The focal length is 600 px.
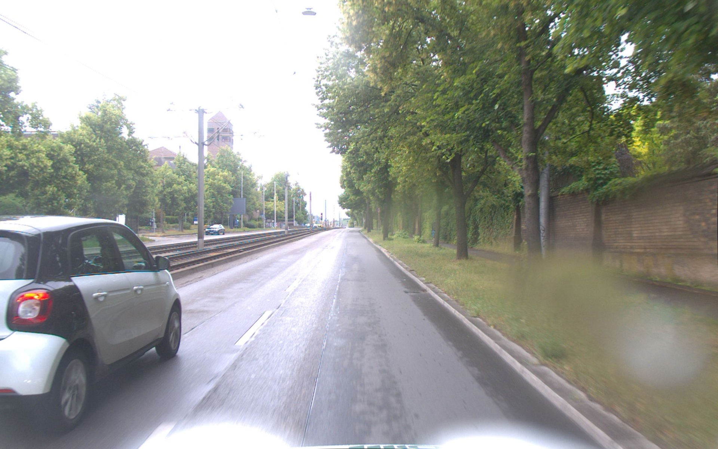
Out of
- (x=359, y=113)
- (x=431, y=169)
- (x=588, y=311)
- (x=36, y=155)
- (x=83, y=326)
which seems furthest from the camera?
(x=36, y=155)

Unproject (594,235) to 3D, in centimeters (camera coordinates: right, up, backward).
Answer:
(723, -44, -1902)

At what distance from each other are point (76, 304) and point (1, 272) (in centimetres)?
70

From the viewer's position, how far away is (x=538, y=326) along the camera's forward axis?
7.47m

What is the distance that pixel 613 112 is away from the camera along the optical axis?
50.1 feet

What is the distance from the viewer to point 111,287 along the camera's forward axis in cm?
509

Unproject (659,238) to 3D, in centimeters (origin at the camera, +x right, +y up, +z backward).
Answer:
(732, -42, -1498)

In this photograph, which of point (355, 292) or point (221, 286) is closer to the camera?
point (355, 292)

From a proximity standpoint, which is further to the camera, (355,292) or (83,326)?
(355,292)

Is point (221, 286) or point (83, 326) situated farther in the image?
point (221, 286)

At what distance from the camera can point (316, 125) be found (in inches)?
865

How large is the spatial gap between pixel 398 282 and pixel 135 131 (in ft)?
136

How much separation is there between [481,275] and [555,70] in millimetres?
5004

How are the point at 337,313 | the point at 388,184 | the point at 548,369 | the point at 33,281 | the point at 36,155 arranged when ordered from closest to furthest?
the point at 33,281
the point at 548,369
the point at 337,313
the point at 36,155
the point at 388,184

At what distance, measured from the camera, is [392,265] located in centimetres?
2151

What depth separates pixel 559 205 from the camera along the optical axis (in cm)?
2204

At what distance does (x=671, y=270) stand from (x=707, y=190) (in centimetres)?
223

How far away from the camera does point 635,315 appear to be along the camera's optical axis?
842 cm

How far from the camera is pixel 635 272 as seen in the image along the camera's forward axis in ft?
50.8

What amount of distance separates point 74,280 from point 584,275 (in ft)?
44.8

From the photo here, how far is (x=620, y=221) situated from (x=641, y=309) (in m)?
8.98

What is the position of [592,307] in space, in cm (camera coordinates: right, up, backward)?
(343, -124, -912)

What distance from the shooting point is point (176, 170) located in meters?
79.5
